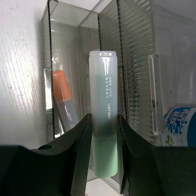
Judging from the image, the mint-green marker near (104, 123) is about 11.4 cm long.
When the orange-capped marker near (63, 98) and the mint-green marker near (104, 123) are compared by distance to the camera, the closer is the mint-green marker.
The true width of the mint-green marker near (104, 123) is 2.3 cm.
